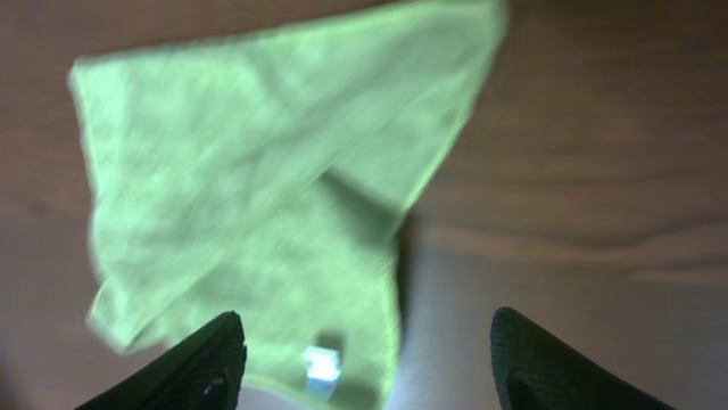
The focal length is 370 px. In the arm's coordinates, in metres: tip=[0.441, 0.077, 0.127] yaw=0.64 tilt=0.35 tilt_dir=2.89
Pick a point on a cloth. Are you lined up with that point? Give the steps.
Cloth: at (269, 136)
Where the gripper would land: (411, 227)
Gap right in the image ≈ -0.091 m
Gap up in the image ≈ 0.054 m
Image right, in the arm's axes = (cos(yaw), sin(yaw)) = (cos(0.64), sin(0.64)) = (0.802, 0.597)
Image up, in the arm's axes = (-sin(yaw), cos(yaw)) = (-0.597, 0.802)
Move = gap right * image right + gap up * image up = -0.091 * (0.802, 0.597) + 0.054 * (-0.597, 0.802) = (-0.105, -0.011) m
New position = tip + move = (0.441, 0.077) + (-0.105, -0.011) = (0.336, 0.066) m
Distance to move = sqrt((-0.105)^2 + (-0.011)^2) = 0.106 m
Lined up (within 0.02 m)? 0.106 >= 0.02, so no
